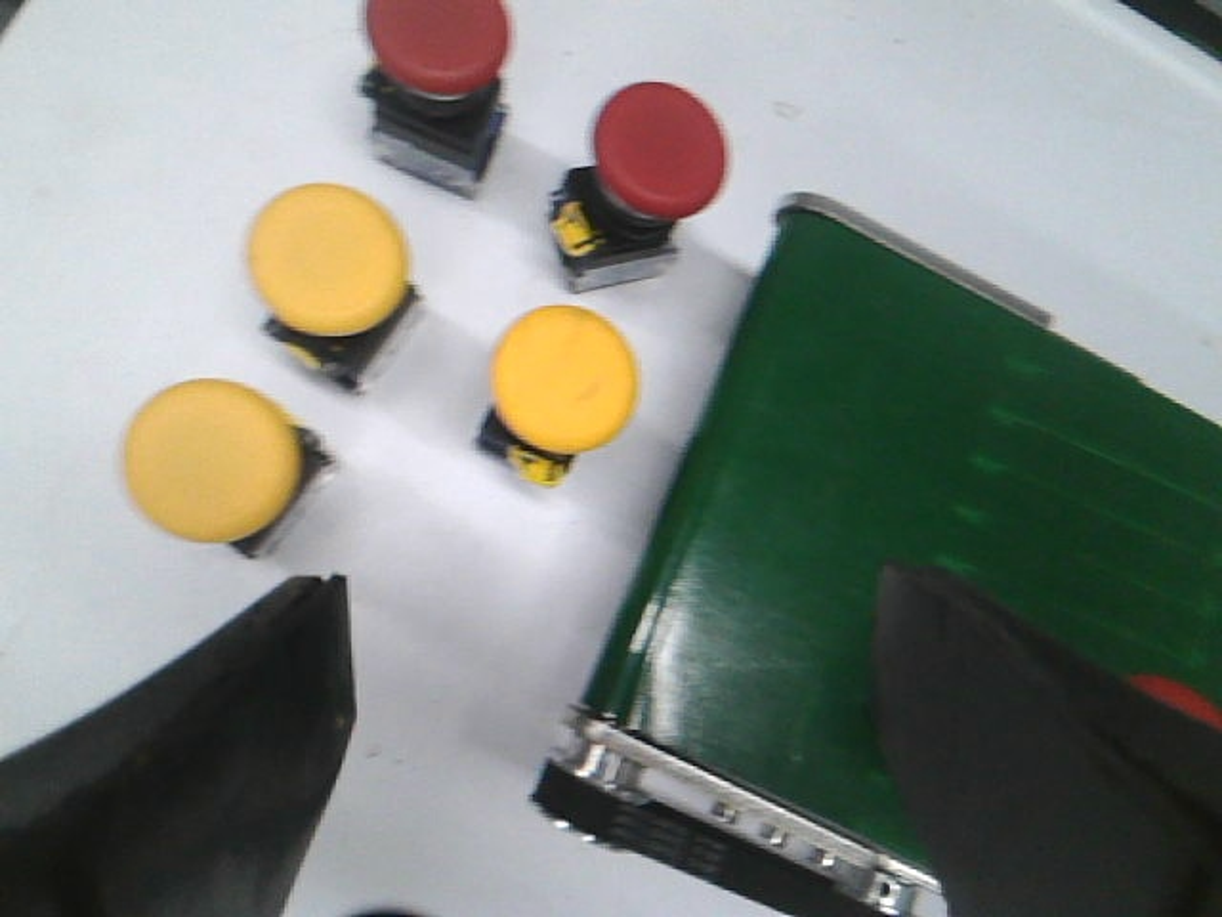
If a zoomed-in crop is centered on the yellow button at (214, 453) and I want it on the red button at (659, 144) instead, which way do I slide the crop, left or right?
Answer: Right
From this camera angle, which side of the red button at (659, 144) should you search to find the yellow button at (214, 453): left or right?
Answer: Left
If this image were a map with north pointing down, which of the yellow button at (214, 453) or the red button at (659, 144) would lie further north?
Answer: The yellow button
